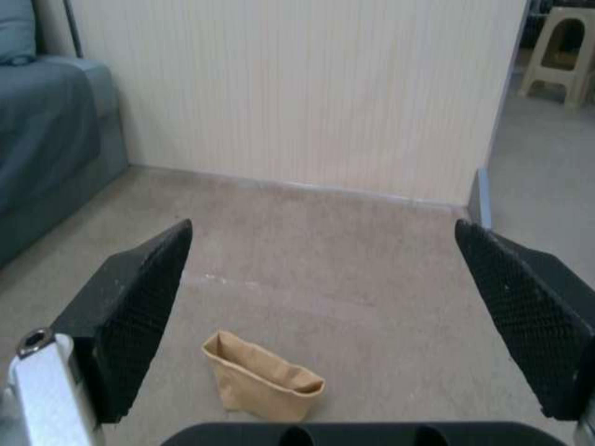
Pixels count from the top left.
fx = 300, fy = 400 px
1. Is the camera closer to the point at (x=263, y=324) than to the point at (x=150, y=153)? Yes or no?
Yes
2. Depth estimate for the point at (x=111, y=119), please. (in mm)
1022
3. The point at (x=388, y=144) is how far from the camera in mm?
951
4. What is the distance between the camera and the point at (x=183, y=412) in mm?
492
